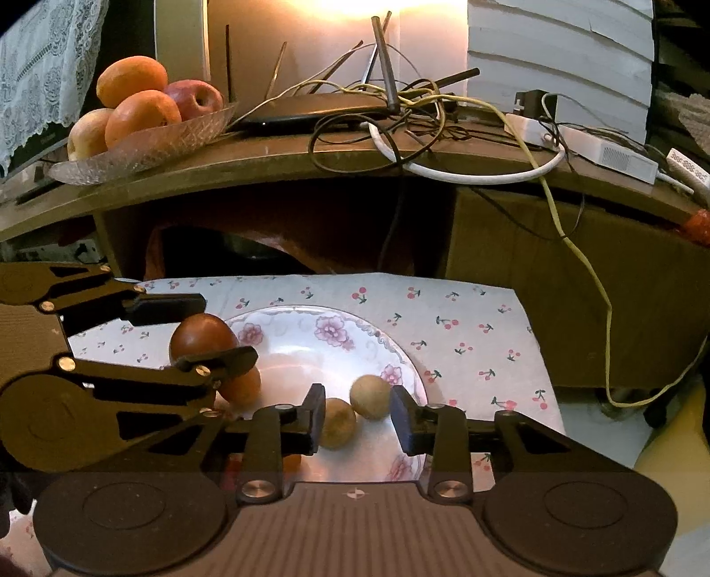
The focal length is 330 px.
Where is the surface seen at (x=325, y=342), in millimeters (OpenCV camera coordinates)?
(-22, 21, 228)

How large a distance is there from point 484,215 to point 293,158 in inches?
6.45

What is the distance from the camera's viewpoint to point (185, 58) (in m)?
0.323

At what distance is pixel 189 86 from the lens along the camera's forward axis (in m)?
0.258

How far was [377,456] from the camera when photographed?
0.553 ft

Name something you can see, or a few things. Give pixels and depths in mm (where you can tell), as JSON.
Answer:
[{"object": "orange fruits", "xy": [242, 386]}, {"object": "flowered plate", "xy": [284, 328], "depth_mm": 234}]

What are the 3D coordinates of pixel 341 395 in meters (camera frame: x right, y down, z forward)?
(-0.010, 0.052, 0.204)

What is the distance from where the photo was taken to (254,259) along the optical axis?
0.396 m

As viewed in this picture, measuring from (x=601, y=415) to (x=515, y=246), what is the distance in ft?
1.430

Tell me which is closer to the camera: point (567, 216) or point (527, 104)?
point (567, 216)

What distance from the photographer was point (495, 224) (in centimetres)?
25.8

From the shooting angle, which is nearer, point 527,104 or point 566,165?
point 566,165

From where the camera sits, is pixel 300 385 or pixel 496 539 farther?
pixel 300 385

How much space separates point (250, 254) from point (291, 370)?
227 millimetres

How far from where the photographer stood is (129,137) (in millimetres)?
195

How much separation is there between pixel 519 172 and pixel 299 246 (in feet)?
0.732

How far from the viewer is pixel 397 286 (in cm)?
28.6

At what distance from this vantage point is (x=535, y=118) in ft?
0.999
